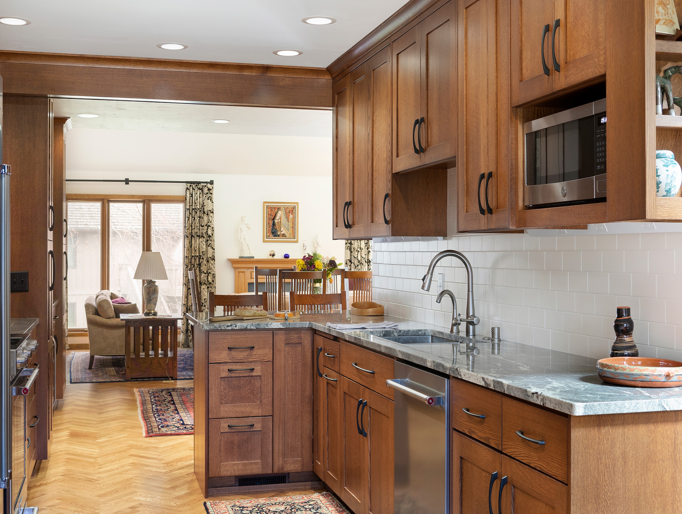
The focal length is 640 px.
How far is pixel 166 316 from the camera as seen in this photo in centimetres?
700

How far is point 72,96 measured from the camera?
12.7 ft

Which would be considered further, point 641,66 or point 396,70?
point 396,70

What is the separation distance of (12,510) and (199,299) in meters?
6.92

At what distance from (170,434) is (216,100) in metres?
2.51

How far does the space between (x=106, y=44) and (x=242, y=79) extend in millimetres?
833

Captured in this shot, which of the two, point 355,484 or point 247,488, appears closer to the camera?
point 355,484

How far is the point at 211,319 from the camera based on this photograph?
3.73 meters

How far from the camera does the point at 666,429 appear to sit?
163 centimetres

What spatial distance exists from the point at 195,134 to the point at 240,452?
6.17 meters

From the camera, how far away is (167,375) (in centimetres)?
687

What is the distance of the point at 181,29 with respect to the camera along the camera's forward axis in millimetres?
3344

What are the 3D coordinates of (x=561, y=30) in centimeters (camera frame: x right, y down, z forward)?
(70, -72, 202)

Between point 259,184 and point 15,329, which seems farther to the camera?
point 259,184

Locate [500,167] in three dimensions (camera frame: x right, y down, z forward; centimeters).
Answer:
(60, -33, 238)

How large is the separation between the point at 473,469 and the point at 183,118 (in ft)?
13.6

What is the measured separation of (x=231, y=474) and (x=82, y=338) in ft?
21.0

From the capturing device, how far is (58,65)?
384 centimetres

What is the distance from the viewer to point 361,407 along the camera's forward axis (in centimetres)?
295

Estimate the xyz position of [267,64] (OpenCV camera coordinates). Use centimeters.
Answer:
(-47, -123, 406)

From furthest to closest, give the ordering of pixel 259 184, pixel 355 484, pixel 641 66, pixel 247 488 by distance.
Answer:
pixel 259 184
pixel 247 488
pixel 355 484
pixel 641 66

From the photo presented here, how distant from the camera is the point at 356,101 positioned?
388 cm

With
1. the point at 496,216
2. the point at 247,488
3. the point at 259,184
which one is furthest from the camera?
the point at 259,184
